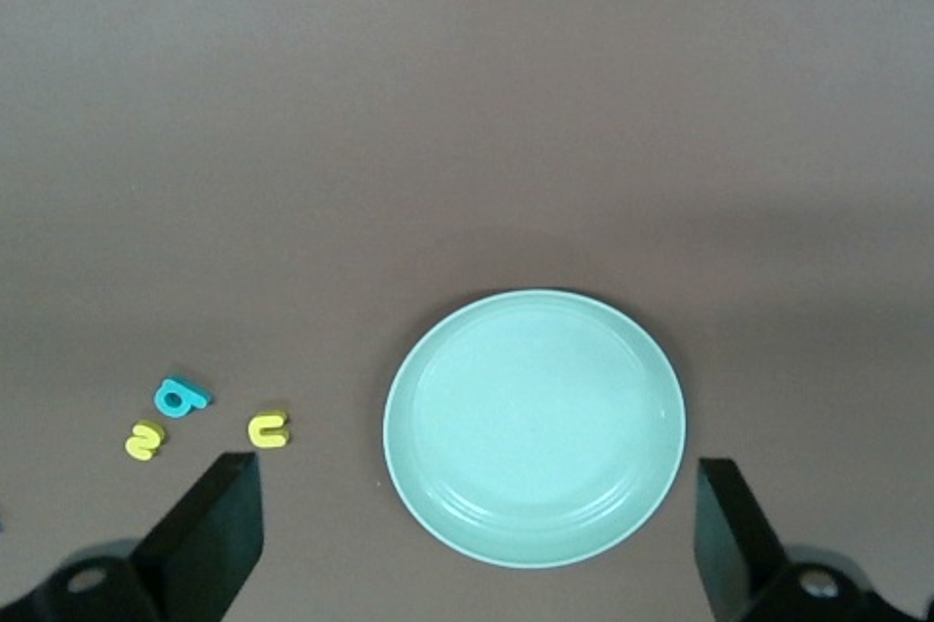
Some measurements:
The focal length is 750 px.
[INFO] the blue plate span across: 7.8 inches
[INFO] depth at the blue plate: 20.0 inches
